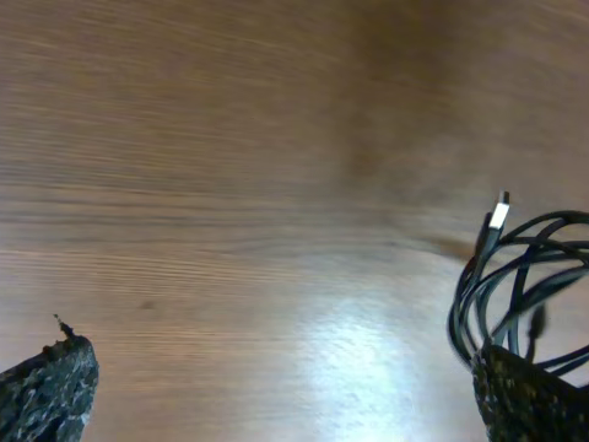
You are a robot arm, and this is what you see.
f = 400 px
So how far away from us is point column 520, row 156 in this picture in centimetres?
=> 26.2
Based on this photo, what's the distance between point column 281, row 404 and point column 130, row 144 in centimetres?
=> 20.7
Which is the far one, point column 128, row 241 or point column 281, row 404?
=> point column 281, row 404
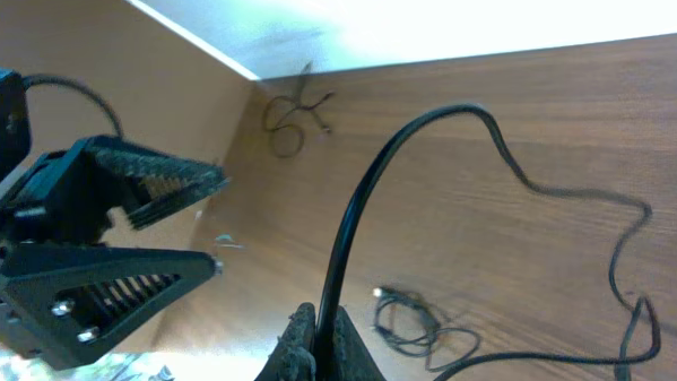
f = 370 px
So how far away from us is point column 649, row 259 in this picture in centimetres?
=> 38.9
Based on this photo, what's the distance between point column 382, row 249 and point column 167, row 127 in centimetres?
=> 65.9
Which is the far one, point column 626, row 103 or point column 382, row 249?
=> point column 382, row 249
